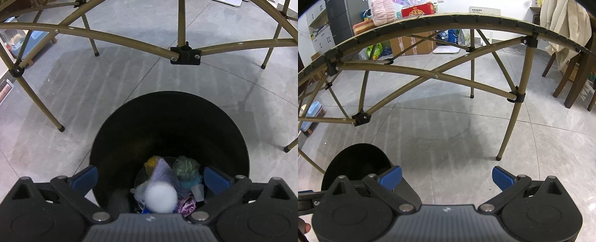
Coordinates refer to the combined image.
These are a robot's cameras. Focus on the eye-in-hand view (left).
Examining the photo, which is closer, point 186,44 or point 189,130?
point 186,44

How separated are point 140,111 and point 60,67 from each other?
0.728m

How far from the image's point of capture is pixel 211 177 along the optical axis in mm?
118

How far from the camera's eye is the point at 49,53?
2.942ft

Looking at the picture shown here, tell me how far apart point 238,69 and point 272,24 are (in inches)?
34.62

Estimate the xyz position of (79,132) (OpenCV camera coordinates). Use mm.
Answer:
(-248, 41, 568)

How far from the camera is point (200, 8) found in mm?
1042

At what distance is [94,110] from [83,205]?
577 millimetres

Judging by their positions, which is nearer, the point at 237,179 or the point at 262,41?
the point at 237,179

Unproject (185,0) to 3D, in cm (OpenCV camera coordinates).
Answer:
(30.8, -102.7, 115.1)

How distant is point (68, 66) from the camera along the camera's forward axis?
776 millimetres

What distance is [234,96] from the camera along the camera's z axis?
591 mm

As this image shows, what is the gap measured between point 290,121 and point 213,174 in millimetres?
661

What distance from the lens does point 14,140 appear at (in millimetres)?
580

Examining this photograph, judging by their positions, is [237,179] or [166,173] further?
[166,173]

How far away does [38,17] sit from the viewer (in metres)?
0.349

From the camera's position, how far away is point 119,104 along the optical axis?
0.613m
